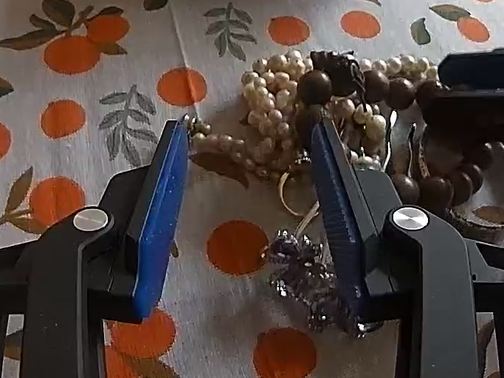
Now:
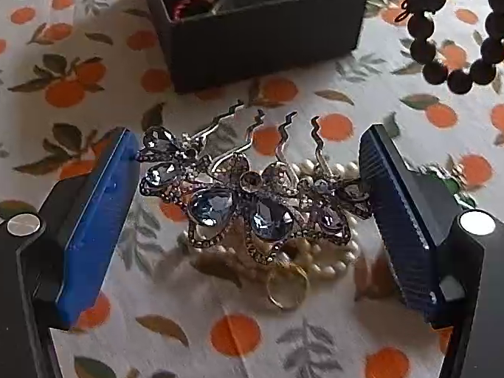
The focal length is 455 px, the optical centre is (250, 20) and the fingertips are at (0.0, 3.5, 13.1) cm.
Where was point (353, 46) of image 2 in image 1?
out of view
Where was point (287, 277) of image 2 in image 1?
[303, 179]
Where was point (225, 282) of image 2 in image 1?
[229, 181]
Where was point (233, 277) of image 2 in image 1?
[239, 176]
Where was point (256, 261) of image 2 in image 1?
[269, 158]
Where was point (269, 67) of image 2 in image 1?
out of view
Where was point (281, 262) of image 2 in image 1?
[298, 161]
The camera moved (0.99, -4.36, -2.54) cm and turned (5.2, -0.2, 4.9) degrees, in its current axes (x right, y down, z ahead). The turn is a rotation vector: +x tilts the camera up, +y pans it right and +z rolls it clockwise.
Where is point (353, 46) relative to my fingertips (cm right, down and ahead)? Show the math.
Match in image 1: out of view, so can't triangulate
Depth by eye ~ 30.3 cm
Right of the camera = (x - centre x) * depth / focal length = (353 - 250) * 30.3 / 455 = 6.9 cm
Down from the camera = (y - centre y) * depth / focal length = (46 - 20) * 30.3 / 455 = 1.7 cm
Offset = (right, down, depth) - fingertips = (6.9, 1.7, 30.3) - (0.0, 3.5, 13.1) = (6.9, -1.8, 17.2) cm
Between the fingers? no
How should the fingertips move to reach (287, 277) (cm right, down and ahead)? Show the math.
Match in image 1: (303, 179)
Lens distortion: too large to triangulate
Depth by eye ~ 18.2 cm
Right of the camera ~ 1.7 cm
Down from the camera ~ 11.6 cm
Offset = (right, down, depth) - fingertips = (1.7, 11.6, 18.2) - (0.0, 3.5, 13.1) = (1.7, 8.1, 5.1) cm
Between the fingers? no
